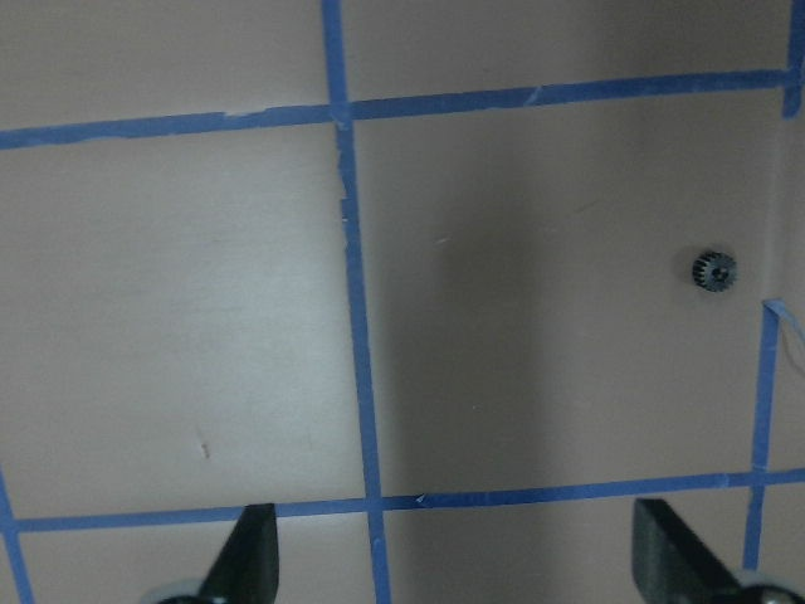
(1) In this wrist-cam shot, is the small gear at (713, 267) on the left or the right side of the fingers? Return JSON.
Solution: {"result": "right"}
